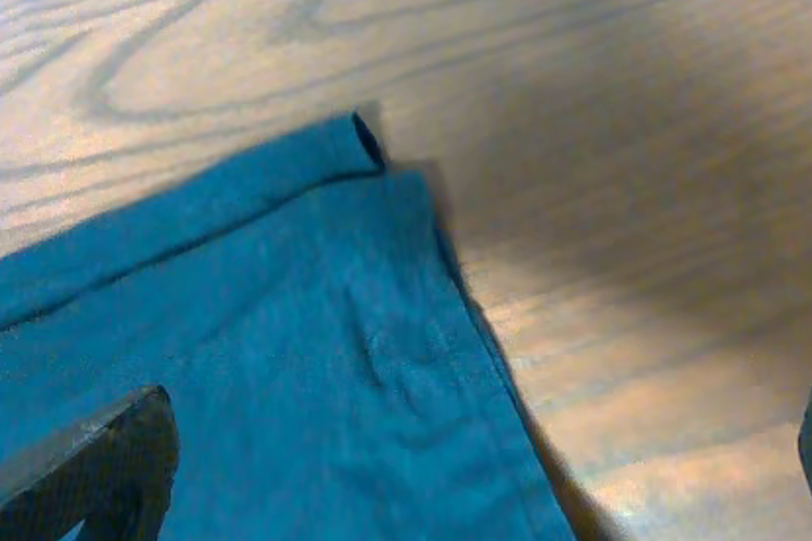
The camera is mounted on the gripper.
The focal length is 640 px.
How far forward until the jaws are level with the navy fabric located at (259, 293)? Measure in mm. Around 152 millimetres forward.
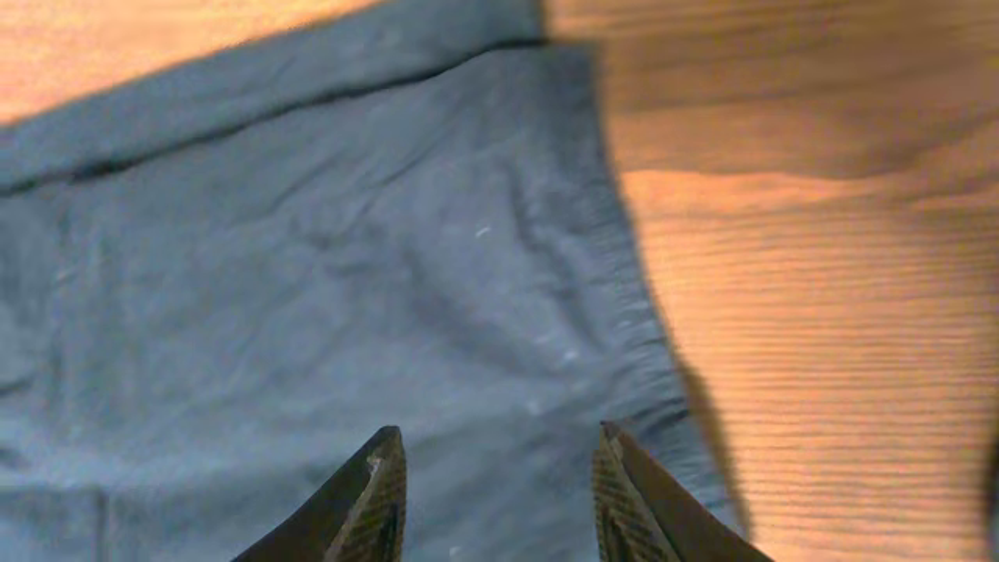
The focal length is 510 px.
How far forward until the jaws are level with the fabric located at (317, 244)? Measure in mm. Around 154 millimetres forward.
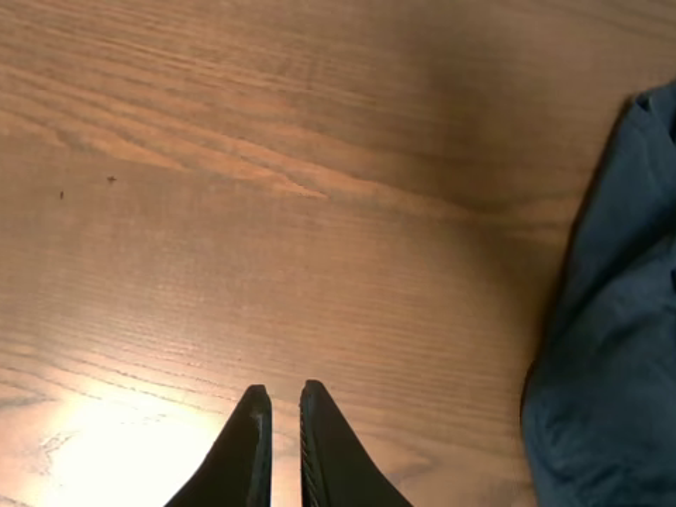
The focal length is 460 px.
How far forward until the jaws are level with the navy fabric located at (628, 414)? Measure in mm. Around 177 millimetres forward.
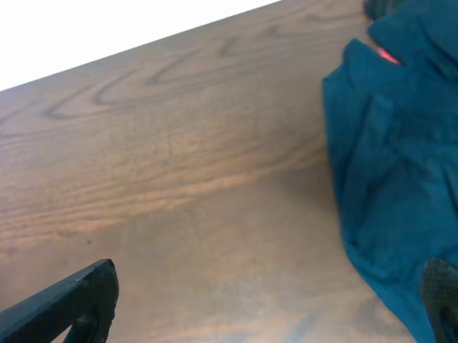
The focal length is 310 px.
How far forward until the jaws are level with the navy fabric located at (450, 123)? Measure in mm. Around 289 millimetres forward.
